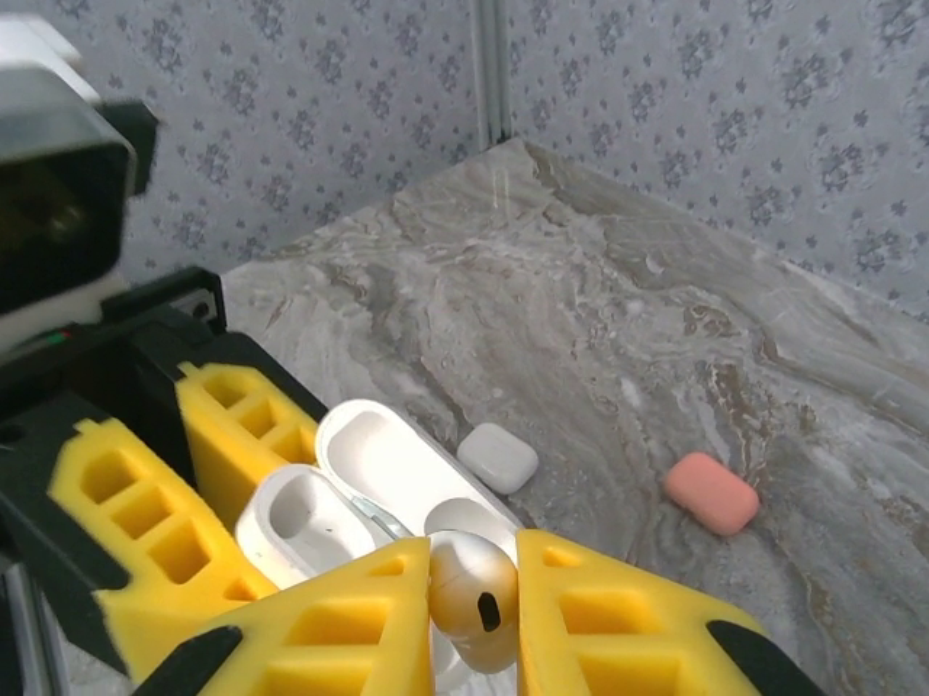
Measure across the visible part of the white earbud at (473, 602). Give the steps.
Physical size ≈ 2.3 cm
Endpoints: (473, 534), (473, 669)
Size in pixels = 669 - 534 = 135 px
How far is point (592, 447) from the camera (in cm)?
45.1
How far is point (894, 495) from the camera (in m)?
0.398
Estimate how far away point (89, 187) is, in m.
0.112
